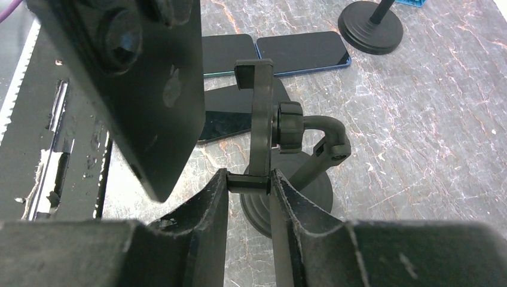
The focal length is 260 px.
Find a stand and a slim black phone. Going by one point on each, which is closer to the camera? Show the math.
Stand: pixel (370, 26), depth: about 43.3 cm
Slim black phone: pixel (228, 101), depth: about 35.1 cm
Depths: 35.1 < 43.3
Closer: slim black phone
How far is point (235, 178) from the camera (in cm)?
13.2
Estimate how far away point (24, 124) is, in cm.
30.7
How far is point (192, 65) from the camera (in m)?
0.135
